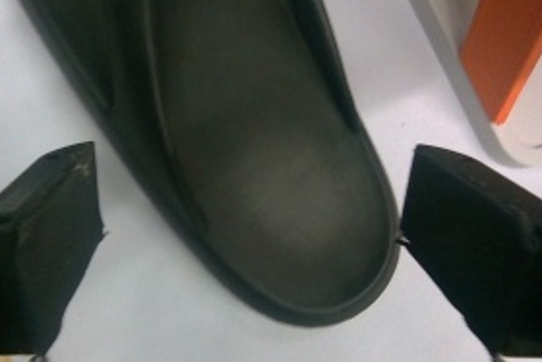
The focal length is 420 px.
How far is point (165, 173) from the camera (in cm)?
16.7
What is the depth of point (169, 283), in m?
0.196
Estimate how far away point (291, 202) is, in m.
0.180
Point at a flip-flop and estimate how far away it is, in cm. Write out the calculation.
Pixel: (175, 6)
Opposite edges: (113, 141), (338, 57)
Apparent size = sqrt((338 - 113)^2 + (141 - 57)^2) = 240 px
Real size ≈ 10.3 cm
Distance from the camera = focal length * real size / apparent size = 420 * 10.3 / 240 = 18.0 cm
